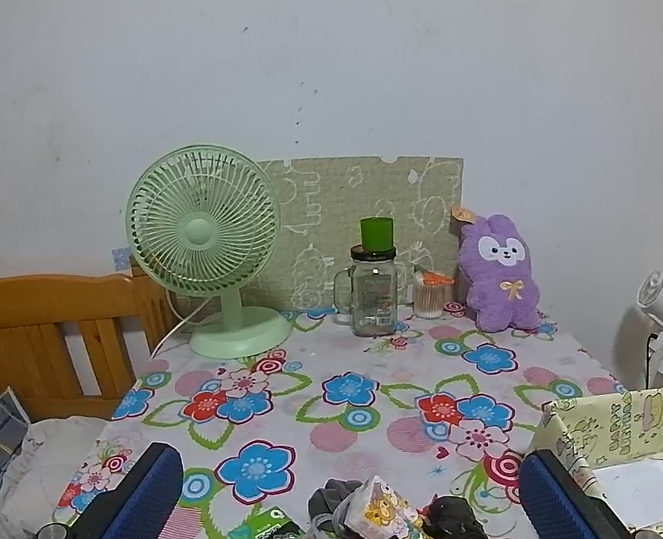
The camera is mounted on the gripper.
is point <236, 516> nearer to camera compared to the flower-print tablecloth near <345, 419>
yes
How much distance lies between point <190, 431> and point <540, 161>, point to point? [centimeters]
~77.4 cm
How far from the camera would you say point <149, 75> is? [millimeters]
~682 mm
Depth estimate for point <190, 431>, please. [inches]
~17.9 in
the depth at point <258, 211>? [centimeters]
~55.4 cm
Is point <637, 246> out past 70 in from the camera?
no
